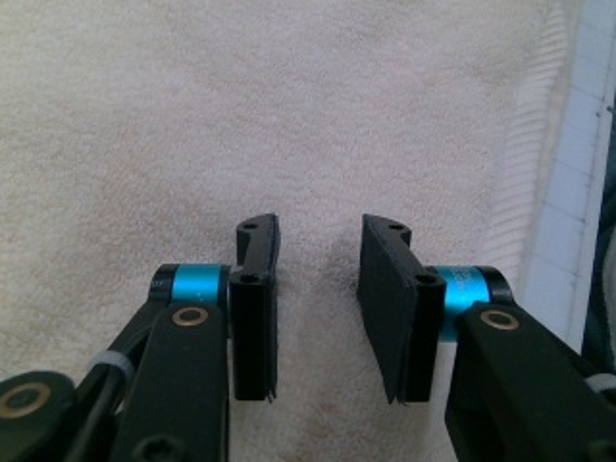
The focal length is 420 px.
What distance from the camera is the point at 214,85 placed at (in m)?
0.140

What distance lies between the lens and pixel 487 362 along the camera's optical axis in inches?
2.47

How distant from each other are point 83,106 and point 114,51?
2.5 cm

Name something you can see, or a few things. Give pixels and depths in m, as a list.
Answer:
- towel [110, 124]: 0.127 m

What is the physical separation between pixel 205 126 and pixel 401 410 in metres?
0.101

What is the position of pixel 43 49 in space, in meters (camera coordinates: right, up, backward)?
(-0.090, 0.062, -0.134)

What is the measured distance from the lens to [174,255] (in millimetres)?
114

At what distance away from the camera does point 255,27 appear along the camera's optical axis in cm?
15.4

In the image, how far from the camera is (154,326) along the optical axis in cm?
6.6

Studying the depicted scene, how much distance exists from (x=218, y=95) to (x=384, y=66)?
0.063 meters

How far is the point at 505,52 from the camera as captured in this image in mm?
172

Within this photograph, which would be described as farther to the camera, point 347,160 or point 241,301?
point 347,160

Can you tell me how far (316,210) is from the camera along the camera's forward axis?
0.419ft

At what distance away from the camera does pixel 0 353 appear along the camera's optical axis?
0.096 m

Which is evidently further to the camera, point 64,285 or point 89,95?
point 89,95

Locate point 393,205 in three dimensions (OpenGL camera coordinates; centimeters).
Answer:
(2.7, 0.8, -13.3)

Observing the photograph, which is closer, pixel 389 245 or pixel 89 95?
pixel 389 245

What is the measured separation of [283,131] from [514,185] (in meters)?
0.079
